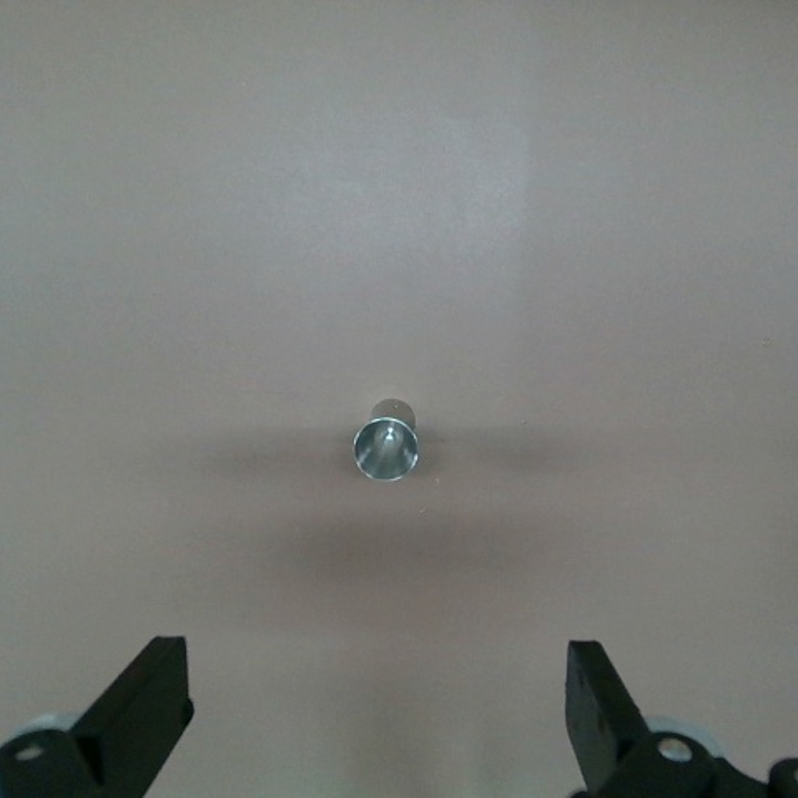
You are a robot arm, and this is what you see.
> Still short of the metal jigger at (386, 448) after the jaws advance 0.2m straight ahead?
yes
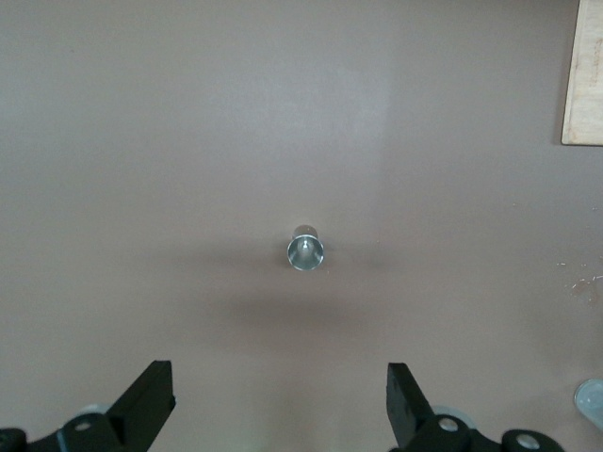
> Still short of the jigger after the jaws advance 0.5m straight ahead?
no
